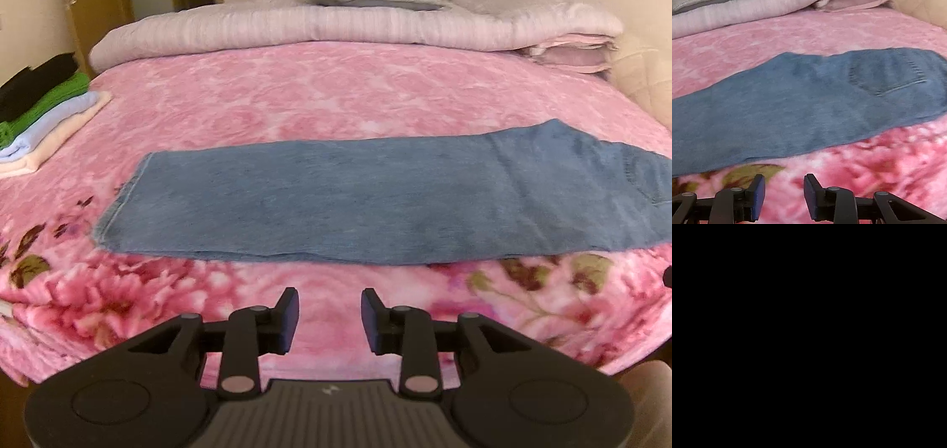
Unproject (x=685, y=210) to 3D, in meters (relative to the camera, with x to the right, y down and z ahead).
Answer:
(-0.045, 0.037, 0.066)

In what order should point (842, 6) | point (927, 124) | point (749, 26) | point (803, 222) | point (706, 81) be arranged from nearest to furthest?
point (803, 222), point (927, 124), point (706, 81), point (749, 26), point (842, 6)

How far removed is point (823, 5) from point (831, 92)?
2.370 feet

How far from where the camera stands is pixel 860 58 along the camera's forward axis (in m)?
0.416

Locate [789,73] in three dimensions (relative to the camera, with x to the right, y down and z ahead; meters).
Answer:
(-0.038, -0.075, 0.422)

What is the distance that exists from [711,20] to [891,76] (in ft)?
2.434

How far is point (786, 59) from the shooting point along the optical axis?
1.477 feet

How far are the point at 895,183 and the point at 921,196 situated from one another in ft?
0.370

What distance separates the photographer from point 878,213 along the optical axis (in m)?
0.078

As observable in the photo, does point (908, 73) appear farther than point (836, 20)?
No

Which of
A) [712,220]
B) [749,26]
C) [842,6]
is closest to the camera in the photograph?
[712,220]

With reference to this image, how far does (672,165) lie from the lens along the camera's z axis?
9.82 inches

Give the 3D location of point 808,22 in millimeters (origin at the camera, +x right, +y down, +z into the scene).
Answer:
(3, -348, 810)

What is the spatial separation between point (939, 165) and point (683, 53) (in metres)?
0.757

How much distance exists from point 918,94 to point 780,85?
0.243 meters

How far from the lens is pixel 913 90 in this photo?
0.345 m

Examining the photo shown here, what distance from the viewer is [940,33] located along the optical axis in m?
0.733

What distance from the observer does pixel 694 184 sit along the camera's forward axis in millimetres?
232

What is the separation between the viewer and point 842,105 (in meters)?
0.340

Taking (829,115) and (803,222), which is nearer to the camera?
(803,222)

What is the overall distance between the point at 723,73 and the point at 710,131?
0.770 ft

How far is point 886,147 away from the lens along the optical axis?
0.284m

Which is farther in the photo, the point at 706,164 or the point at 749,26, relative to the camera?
the point at 749,26
